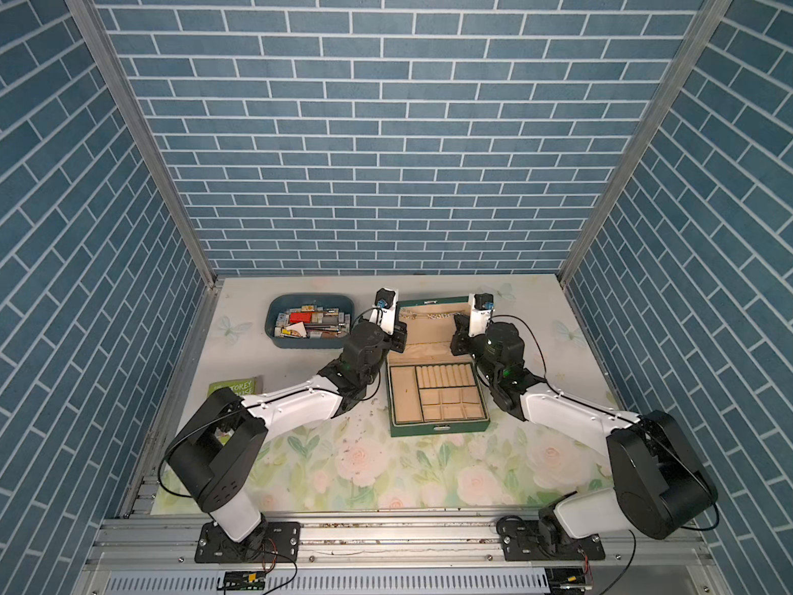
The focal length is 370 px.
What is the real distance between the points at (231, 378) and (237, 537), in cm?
43.5
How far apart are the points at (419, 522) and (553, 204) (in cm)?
90.2
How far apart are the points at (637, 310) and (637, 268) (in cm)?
10.7
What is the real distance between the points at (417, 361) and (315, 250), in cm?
49.2
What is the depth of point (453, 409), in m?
0.894
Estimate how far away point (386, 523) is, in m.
0.785
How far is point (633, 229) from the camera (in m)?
0.951
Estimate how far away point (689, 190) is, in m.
0.786
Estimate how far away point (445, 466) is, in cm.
85.2
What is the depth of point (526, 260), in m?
1.228
